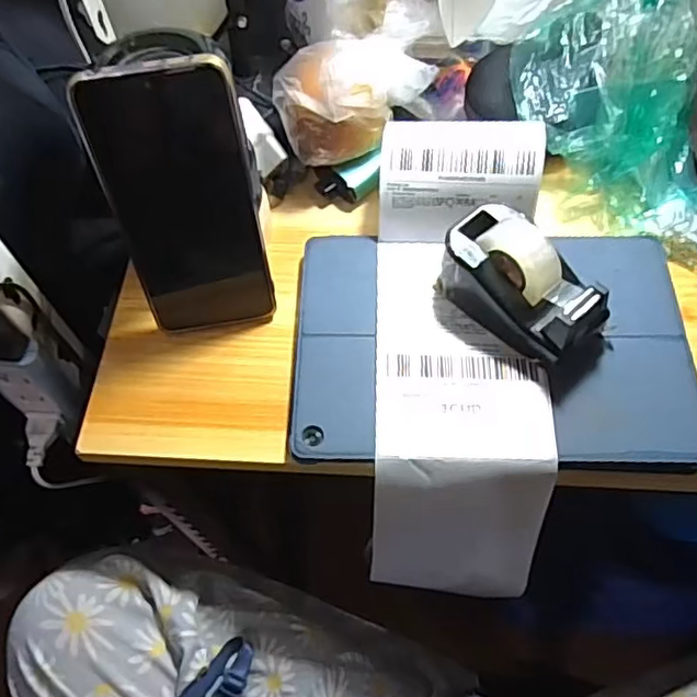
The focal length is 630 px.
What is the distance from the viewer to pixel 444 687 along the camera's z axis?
1.486 ft

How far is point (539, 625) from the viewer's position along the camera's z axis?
0.834 meters

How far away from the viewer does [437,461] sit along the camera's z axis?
0.355 metres

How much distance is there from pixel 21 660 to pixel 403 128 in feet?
1.361

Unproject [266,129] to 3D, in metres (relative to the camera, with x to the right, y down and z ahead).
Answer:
(-0.059, -0.158, 0.453)

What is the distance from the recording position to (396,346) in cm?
38.6

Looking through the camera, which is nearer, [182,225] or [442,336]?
[442,336]

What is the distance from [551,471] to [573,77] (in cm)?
27.9

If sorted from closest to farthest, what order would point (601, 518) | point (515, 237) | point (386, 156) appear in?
point (515, 237) → point (386, 156) → point (601, 518)

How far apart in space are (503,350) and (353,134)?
184 mm

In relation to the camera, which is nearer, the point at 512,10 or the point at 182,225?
the point at 512,10

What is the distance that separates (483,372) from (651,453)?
0.336 ft

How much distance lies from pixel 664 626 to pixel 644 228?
0.538m

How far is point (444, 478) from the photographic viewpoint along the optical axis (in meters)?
0.354

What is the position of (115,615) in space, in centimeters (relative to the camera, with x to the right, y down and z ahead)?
(-14.8, 16.9, 39.8)

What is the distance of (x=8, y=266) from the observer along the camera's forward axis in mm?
374

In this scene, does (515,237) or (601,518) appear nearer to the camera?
(515,237)

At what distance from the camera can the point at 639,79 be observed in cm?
42.5

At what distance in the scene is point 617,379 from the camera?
1.231ft

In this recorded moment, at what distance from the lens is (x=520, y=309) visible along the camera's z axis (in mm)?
373

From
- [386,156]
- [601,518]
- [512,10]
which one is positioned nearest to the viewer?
[386,156]

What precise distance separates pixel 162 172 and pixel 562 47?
1.657 feet

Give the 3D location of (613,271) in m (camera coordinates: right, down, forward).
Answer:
(0.173, -0.051, 0.411)
